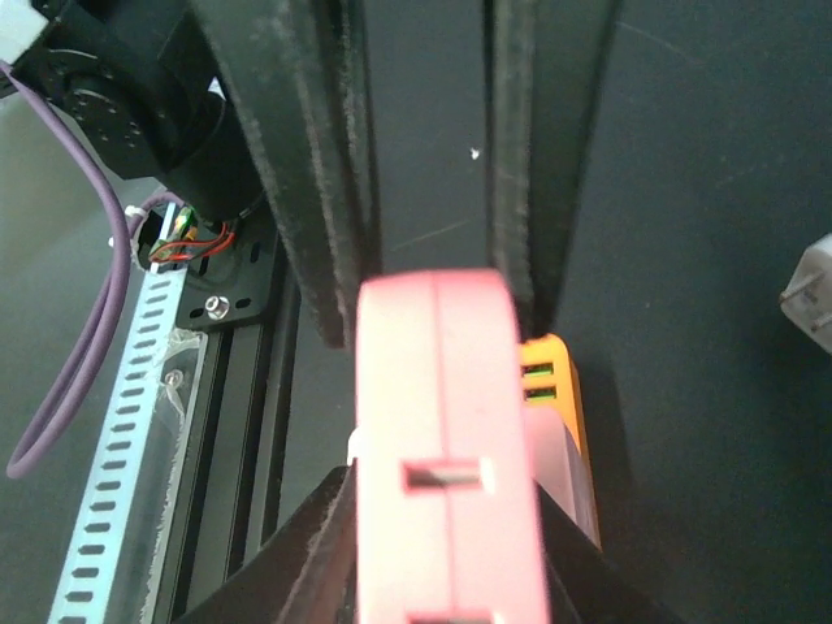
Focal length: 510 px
Operator: If the orange strip at <558, 391> stays put, must the gripper move to the right to align with it? Write 1 for yes and 0 for no.
Robot: 1
Operator: To get to the plug at <449, 443>, which way along the depth axis does the orange strip at <558, 391> move, closer to the camera or farther from it?
Robot: Closer
